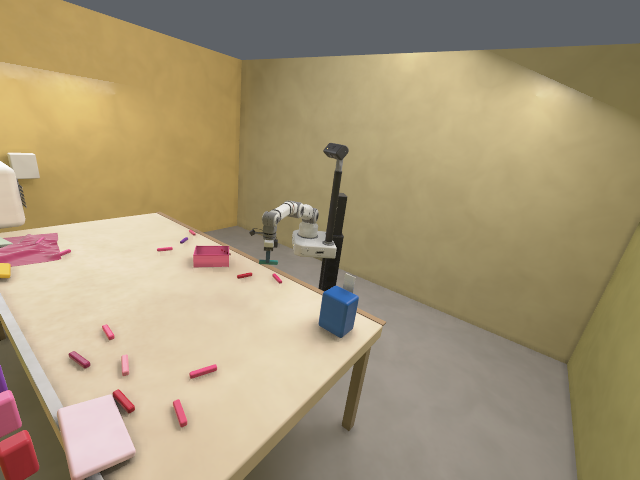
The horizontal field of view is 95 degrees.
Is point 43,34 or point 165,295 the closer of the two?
point 165,295

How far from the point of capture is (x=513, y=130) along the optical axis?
2.588m

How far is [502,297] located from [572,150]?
4.620 feet

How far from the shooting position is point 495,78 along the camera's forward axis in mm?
2590

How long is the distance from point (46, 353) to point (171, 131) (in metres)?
3.396

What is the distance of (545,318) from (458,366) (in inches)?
39.32

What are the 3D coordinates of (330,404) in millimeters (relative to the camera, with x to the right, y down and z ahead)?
(71, 1108, 1996)

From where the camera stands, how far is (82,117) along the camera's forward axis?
10.170 feet

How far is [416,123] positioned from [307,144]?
145.9 cm

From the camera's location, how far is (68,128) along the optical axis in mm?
3038

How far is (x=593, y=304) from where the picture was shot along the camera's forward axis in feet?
8.214

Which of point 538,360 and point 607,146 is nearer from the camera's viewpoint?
point 607,146

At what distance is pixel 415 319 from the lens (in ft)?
10.148

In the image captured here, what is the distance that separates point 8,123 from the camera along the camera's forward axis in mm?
2699

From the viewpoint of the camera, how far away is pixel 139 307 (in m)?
1.473

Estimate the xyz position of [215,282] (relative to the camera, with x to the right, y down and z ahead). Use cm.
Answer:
(-63.0, 25.6, 178.7)

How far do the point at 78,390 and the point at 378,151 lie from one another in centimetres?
317.4

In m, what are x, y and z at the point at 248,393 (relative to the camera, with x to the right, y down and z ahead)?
(-0.261, 0.560, 1.082)

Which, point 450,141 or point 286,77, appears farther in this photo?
point 286,77

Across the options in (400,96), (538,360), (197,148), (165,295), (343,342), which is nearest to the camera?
(343,342)

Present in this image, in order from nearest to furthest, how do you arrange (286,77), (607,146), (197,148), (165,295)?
(165,295) → (607,146) → (286,77) → (197,148)

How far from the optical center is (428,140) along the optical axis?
302.3cm

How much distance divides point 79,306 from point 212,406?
36.31 inches
